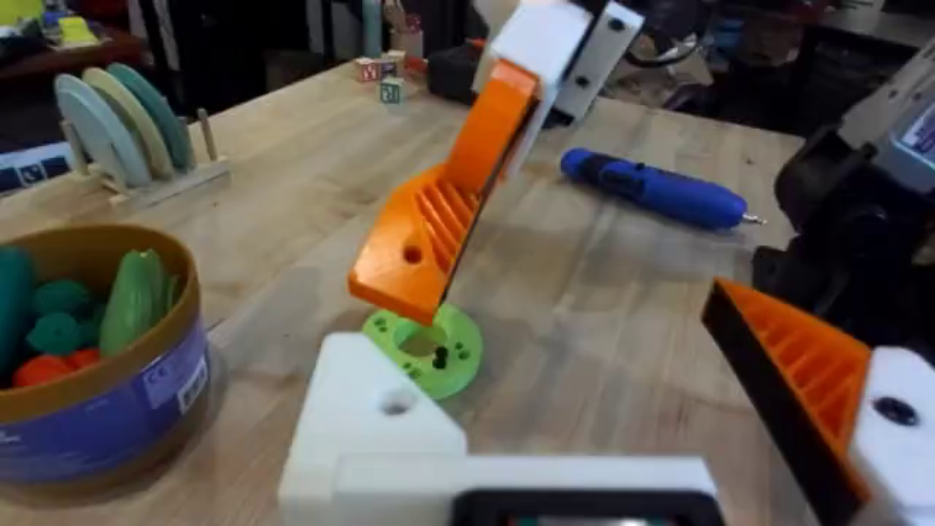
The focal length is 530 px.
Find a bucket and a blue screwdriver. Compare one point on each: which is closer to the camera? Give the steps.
Bucket: at (95, 424), depth ≈ 25.3 cm
Blue screwdriver: at (690, 199), depth ≈ 56.3 cm
Depths: 25.3 < 56.3
Answer: bucket
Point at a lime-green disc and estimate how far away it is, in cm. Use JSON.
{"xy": [443, 371], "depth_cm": 35.7}
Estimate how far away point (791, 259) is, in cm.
41.1
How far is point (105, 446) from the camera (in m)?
0.263
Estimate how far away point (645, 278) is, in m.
0.496
